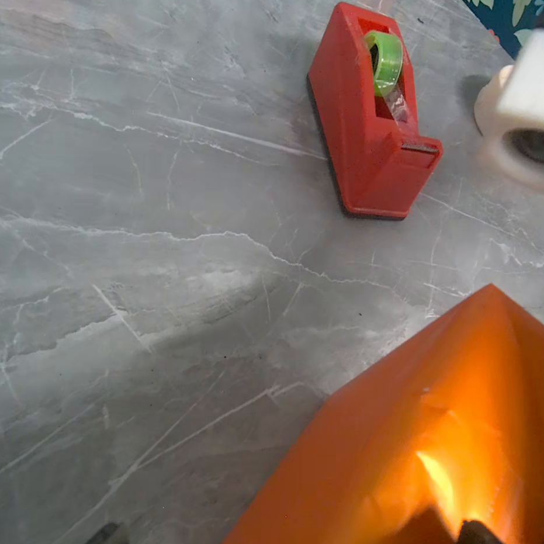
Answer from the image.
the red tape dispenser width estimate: 0.080 m
